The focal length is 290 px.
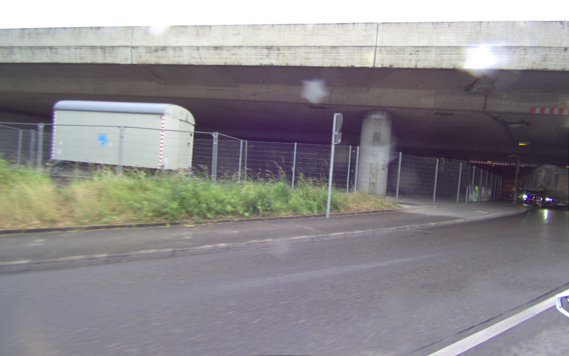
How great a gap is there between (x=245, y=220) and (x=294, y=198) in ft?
6.13

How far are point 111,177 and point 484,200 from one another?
2029 centimetres

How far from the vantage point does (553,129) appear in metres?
17.0

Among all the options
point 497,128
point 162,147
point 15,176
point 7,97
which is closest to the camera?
point 15,176

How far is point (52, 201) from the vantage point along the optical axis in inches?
255

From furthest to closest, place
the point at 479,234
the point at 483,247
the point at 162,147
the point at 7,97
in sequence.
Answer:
the point at 7,97 > the point at 162,147 > the point at 479,234 > the point at 483,247

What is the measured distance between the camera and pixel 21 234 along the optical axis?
18.5 ft

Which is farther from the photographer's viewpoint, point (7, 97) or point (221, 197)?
point (7, 97)

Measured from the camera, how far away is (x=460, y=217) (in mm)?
10528

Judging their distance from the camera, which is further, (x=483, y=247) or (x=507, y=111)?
(x=507, y=111)

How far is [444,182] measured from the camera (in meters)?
34.8

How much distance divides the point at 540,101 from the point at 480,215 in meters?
6.26

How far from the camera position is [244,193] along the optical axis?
8725 millimetres

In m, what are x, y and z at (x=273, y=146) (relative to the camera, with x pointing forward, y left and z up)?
(38.69, 1.73, 4.32)

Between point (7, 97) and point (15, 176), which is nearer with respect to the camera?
point (15, 176)

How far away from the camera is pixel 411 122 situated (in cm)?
1836

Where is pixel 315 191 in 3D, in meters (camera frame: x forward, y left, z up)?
(10.16, -0.99, -0.37)

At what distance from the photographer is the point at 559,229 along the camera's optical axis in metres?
9.21

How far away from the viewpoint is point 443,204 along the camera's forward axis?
46.1ft

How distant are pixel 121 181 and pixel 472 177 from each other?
758 inches

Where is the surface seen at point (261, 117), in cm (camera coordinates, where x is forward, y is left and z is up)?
(2198, 188, 450)

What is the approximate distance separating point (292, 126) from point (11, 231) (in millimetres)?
20806

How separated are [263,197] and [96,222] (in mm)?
4123
